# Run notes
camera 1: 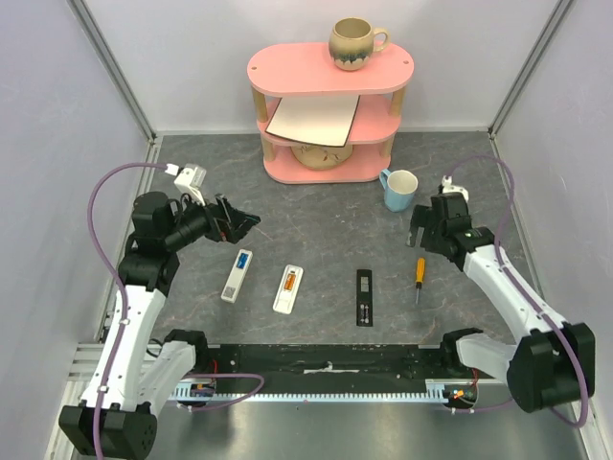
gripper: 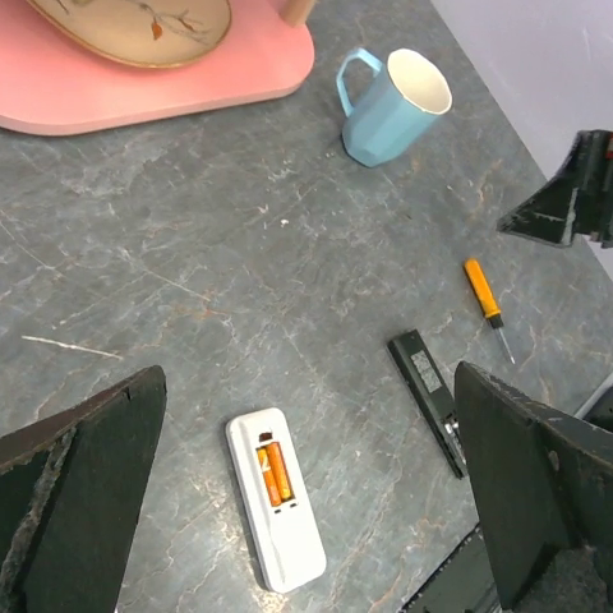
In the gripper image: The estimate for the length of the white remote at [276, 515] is 13.2 centimetres.
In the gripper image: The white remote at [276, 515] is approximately 4.9 centimetres in width.
